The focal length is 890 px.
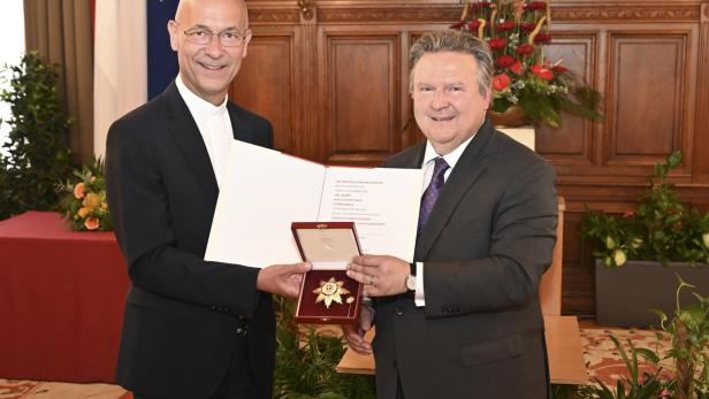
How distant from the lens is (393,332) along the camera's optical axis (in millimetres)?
2316

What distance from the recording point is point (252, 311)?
2.29 metres

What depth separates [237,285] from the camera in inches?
88.7

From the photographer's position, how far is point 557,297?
4254 mm

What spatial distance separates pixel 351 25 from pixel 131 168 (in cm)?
404

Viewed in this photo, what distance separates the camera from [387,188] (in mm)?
2230

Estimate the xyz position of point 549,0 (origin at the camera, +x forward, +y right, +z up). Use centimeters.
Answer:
(574, 126, 129)

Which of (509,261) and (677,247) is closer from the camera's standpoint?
(509,261)

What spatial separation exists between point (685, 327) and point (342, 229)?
157 cm

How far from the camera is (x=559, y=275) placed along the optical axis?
4223mm

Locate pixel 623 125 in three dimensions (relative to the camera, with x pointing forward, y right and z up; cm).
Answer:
(600, 182, 50)

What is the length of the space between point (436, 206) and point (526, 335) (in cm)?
40

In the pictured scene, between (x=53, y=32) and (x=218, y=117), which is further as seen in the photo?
(x=53, y=32)

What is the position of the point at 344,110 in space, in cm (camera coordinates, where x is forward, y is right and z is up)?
(622, -7, 62)

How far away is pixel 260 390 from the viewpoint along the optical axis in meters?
2.54

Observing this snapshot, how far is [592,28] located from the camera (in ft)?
19.3

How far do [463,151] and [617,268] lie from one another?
3753 mm

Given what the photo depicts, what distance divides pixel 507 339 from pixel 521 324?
7 centimetres

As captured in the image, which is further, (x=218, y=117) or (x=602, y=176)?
(x=602, y=176)

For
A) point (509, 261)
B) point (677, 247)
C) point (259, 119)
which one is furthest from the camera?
point (677, 247)

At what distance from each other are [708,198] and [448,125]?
13.8ft

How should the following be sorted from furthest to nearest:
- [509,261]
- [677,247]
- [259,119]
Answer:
1. [677,247]
2. [259,119]
3. [509,261]

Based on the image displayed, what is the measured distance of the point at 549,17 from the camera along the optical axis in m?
5.38
